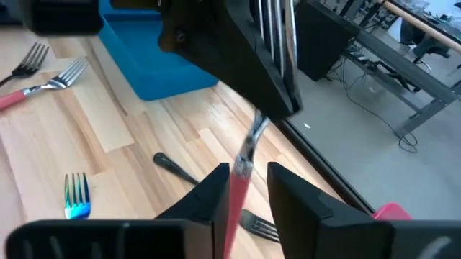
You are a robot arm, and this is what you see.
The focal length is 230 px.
1. How far is it, along the gripper's heading, from the fingertips to the red-handled fork @ column 61, row 82, in centimeters? Round it.
26
2. Project the fingertip-to-dark fork @ column 29, row 65 vector onto the approach axis: how long is it, in centimeters? Round it.
27
3. To grab the dark fork @ column 29, row 65, do I steer left or right?
left
4. Where do I need to move, side to side and up and down, to be pointing at the blue iridescent fork @ column 77, row 209, in centimeters? Round it. Count right and up as positive.
[-18, -12]
5. how much do we translate the arm in the plane perpendicular to the gripper's axis to target the red-handled fork @ column 61, row 82
Answer in centimeters. Round it. Count right and up as positive.
[-27, 0]
6. The blue iridescent fork @ column 77, row 209 — how far ahead of the fingertips along the approach axis, in centimeters? Round it.
11
